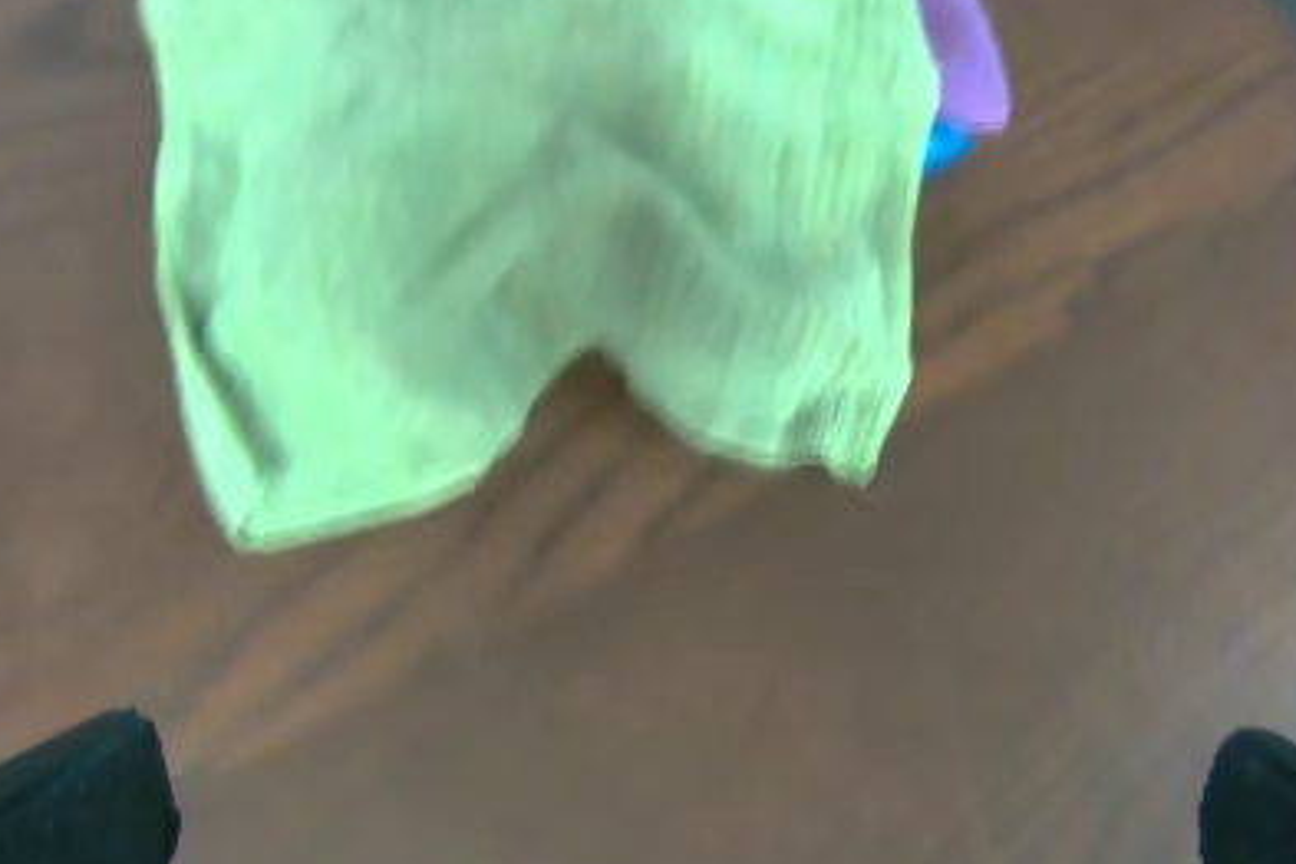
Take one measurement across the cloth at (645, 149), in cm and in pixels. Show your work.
True span ≈ 27.0 cm
Edges: (156, 205), (933, 117)
Span in pixels = √((933 − 156)² + (205 − 117)²) = 782 px
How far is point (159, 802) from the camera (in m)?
0.094
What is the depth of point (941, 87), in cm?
38.1
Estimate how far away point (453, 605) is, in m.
0.333
